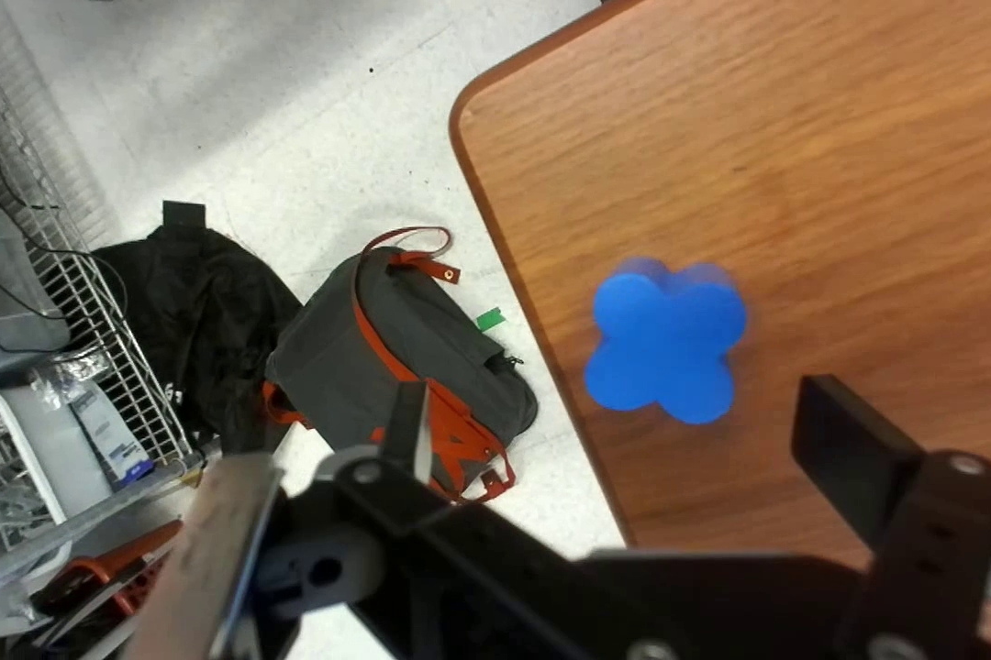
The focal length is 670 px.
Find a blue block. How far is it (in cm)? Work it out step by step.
Pixel: (664, 348)
Opposite edges: (599, 332), (733, 348)
Span in the image = √((733 − 599)² + (348 − 332)²) = 135 px
Actual span ≈ 3.3 cm
Distance from the camera = focal length × actual span ÷ span in the image = 670 × 3.3 ÷ 135 = 16.4 cm
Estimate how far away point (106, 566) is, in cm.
103.6
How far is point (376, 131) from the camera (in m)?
0.975
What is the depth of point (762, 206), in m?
0.194
